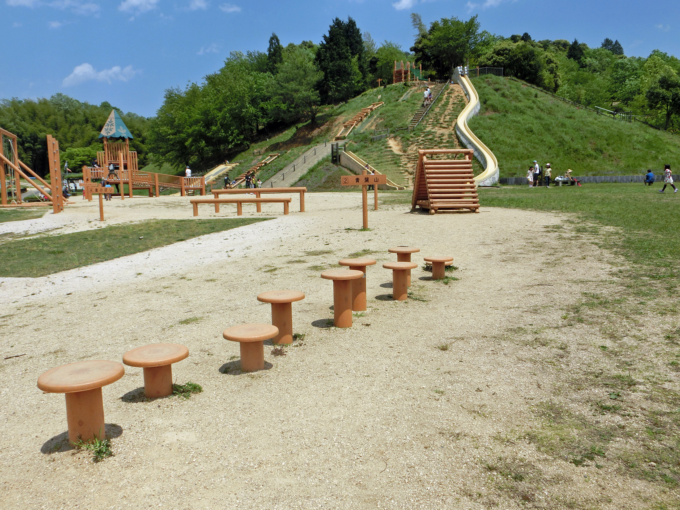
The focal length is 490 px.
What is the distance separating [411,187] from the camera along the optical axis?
99.5ft

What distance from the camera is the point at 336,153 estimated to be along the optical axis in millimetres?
36812

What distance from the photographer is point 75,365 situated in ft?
11.1

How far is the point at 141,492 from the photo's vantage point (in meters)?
2.71

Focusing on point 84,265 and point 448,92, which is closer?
point 84,265

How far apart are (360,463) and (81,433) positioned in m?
1.78

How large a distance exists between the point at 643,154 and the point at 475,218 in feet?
98.5

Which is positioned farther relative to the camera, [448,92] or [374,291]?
[448,92]

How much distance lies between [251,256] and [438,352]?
5908 millimetres

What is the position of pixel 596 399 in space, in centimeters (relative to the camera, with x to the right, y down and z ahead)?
(183, 104, 351)

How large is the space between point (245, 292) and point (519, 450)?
15.8ft

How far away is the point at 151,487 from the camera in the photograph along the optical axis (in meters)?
2.75

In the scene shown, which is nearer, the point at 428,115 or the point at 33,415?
the point at 33,415

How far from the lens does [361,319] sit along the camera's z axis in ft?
18.7

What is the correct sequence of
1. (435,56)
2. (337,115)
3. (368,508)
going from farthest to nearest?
(435,56) → (337,115) → (368,508)

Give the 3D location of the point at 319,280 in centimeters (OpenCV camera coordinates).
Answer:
(-31, 40, 754)

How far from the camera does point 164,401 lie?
378cm

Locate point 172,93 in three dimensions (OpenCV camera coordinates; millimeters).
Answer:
(-20940, -20176, 61375)

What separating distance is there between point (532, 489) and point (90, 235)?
43.1 feet

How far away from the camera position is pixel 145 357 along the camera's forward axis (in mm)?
3633

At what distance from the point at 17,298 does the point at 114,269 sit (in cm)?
186

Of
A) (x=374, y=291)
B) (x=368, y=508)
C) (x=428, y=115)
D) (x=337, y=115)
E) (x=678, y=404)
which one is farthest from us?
(x=337, y=115)

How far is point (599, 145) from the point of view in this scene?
120ft
